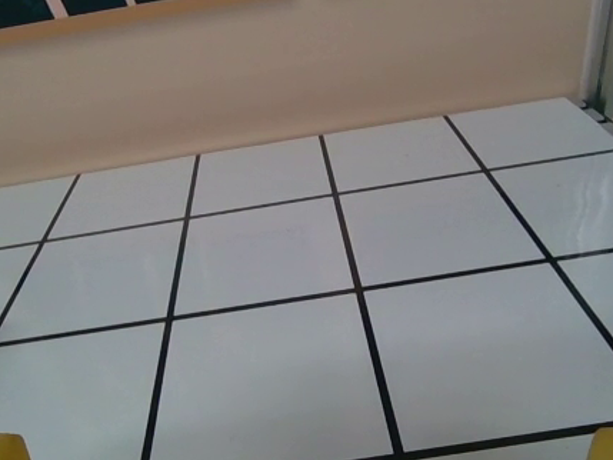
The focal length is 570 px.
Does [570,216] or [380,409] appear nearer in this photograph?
[380,409]

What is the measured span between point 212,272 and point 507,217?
0.173 meters

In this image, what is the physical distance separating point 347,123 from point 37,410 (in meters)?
0.338

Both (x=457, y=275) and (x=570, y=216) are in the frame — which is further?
(x=570, y=216)

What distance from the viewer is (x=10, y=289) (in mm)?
334

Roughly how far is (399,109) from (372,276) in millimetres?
234

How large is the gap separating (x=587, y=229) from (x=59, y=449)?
0.933ft

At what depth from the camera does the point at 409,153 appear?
1.348 feet

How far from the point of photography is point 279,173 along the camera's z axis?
0.410 metres

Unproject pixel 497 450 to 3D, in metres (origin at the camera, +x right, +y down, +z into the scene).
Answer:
(0.070, 0.081, 0.205)

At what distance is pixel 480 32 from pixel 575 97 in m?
0.106

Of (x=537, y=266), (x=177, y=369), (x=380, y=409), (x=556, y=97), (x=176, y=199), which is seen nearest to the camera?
(x=380, y=409)

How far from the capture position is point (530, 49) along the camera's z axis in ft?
1.556

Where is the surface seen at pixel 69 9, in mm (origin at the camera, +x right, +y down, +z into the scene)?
(-181, -168, 431)

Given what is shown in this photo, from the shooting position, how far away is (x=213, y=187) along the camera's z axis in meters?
0.407

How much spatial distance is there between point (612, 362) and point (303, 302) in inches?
5.57

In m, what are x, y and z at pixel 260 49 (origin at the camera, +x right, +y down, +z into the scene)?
(-0.037, -0.144, 0.457)

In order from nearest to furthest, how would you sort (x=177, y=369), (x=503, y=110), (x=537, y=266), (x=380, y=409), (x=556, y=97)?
(x=380, y=409)
(x=177, y=369)
(x=537, y=266)
(x=503, y=110)
(x=556, y=97)

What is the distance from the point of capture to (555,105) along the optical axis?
44.5 centimetres

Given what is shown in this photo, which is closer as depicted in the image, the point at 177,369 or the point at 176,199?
the point at 177,369

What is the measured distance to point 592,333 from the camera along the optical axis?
0.807ft

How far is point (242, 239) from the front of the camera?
347mm

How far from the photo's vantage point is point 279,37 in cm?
45.4
